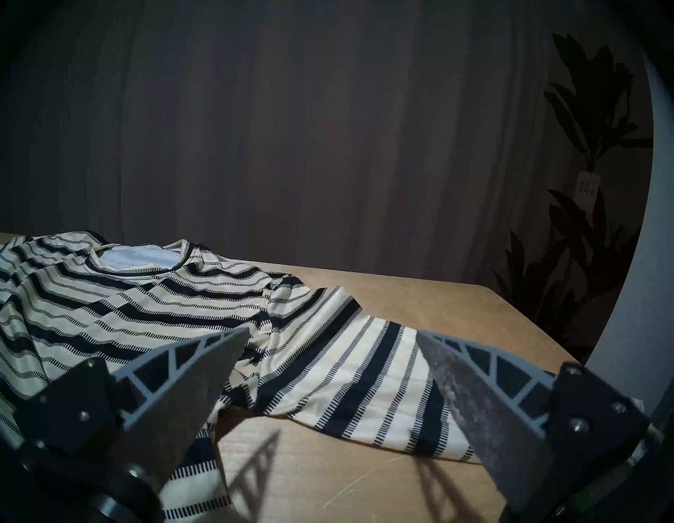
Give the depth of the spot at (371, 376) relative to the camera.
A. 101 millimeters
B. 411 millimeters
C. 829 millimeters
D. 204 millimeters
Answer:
D
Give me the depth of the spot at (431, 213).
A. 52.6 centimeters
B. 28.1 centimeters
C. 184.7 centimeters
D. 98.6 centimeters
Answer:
D
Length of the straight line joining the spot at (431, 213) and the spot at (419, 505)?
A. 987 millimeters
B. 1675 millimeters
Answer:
A
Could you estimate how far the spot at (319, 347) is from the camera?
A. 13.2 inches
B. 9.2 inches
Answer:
B
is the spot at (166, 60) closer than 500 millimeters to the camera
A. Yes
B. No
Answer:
B
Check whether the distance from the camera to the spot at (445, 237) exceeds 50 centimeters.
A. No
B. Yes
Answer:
B
